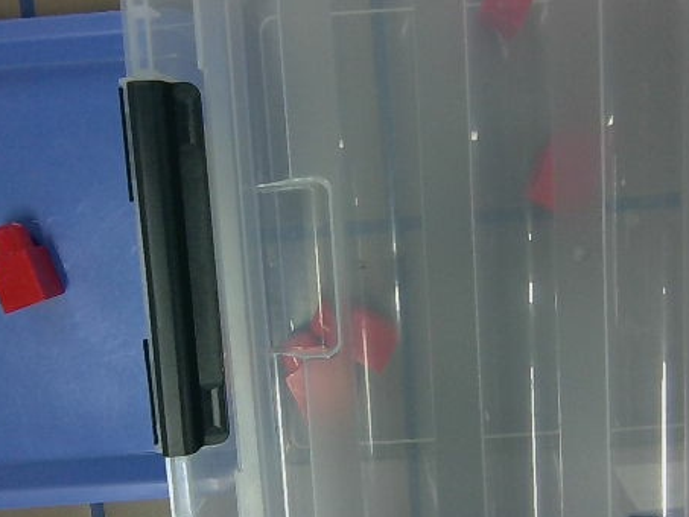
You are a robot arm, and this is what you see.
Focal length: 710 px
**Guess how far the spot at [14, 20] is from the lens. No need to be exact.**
I'd say 18 inches.

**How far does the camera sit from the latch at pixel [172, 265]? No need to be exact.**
Its depth is about 13 inches.

